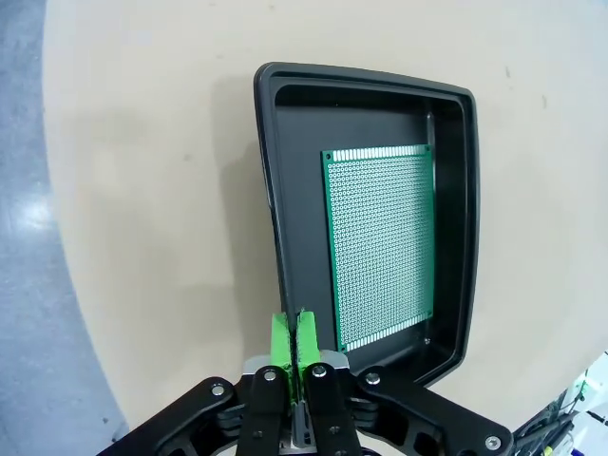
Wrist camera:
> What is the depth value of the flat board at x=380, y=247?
18 cm.
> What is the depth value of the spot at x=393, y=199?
18 cm.
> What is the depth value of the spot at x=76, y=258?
15 cm.
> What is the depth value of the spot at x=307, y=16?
17 cm.
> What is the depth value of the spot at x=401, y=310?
20 cm.
